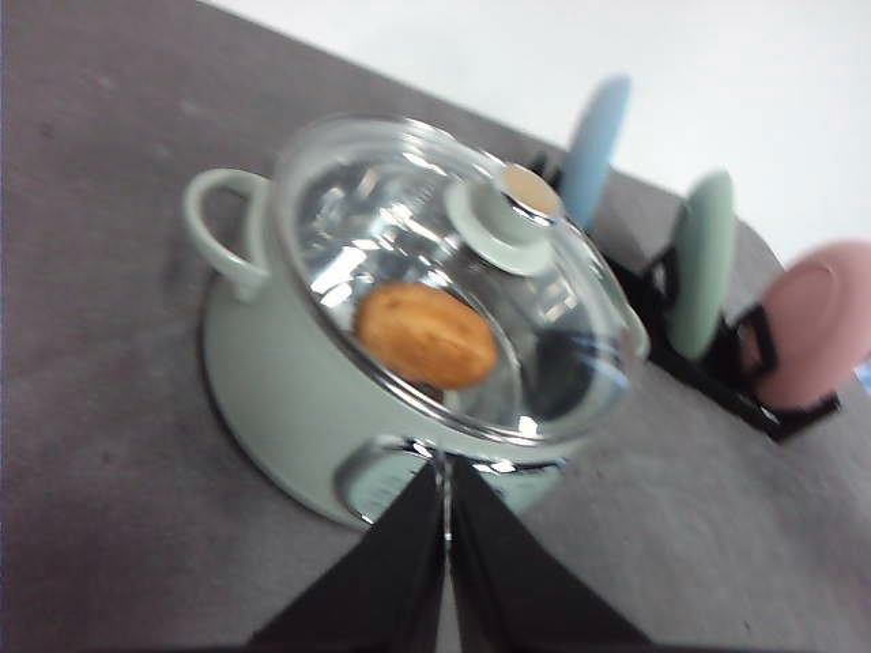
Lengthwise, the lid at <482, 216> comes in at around 23.1 centimetres.
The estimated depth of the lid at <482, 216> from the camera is 32.8 centimetres.
